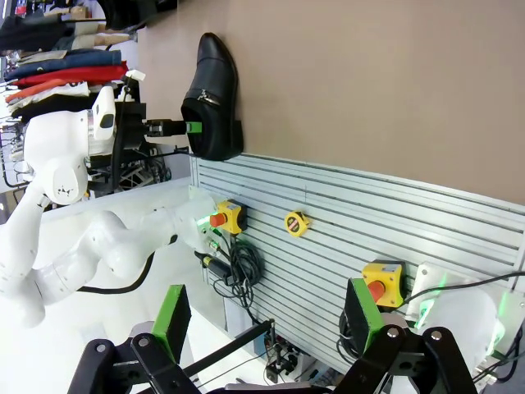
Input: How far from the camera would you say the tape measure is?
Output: Seen from the camera, the tape measure lies at a depth of 27.8 inches.
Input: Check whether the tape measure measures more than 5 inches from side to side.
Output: No
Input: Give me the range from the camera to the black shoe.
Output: The black shoe lies at roughly 20.8 inches from the camera.
